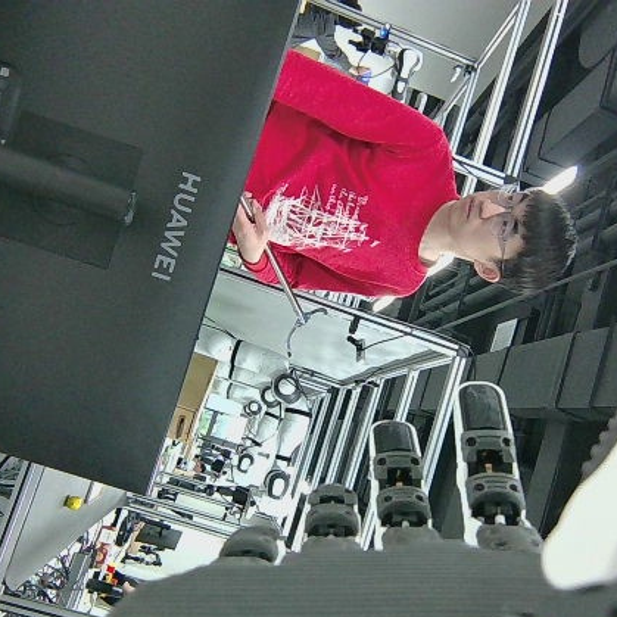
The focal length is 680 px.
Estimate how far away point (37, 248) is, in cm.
65.3
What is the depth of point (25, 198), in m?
0.65
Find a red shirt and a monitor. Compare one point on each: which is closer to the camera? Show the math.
Red shirt: at (349, 177), depth ≈ 153.3 cm
Monitor: at (33, 332), depth ≈ 65.9 cm
Compare the depths: 65.9 < 153.3
Closer to the camera: monitor
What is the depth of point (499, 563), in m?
0.11
